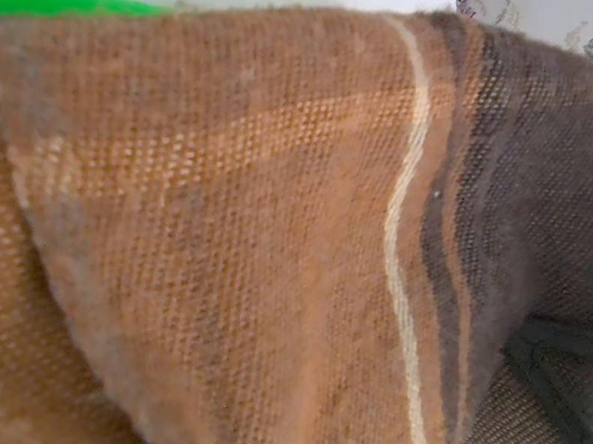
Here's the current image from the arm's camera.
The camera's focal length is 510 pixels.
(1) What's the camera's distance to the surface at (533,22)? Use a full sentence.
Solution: The camera is separated from the surface at (533,22) by 55.8 centimetres.
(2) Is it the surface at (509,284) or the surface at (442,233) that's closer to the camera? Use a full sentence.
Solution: In the comparison between the surface at (509,284) and the surface at (442,233), the closer to the camera is the surface at (442,233).
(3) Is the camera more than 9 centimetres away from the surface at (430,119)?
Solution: yes
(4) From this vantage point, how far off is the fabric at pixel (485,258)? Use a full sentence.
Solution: The fabric at pixel (485,258) is at a depth of 20.6 centimetres.
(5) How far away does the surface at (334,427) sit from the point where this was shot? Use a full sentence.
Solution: Relative to the camera, the surface at (334,427) sits at a depth of 13.4 centimetres.
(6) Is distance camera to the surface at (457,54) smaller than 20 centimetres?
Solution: yes
